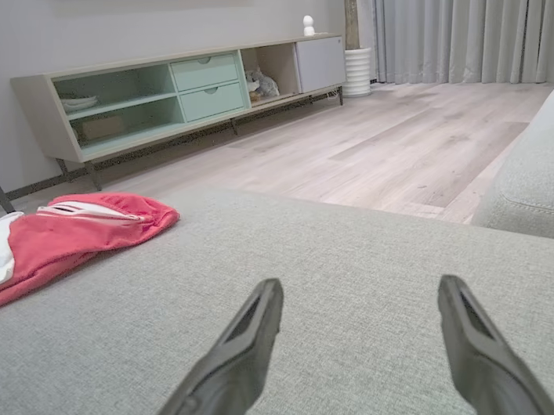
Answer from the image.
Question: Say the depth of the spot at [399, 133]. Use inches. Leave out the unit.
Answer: 83.7

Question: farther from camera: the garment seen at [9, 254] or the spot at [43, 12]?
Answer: spot at [43, 12]

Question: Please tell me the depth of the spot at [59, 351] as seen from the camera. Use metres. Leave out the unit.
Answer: 0.286

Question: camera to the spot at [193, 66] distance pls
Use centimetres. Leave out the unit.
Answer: 220.5

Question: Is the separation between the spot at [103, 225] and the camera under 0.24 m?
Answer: no

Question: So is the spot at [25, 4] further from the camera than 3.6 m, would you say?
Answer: no

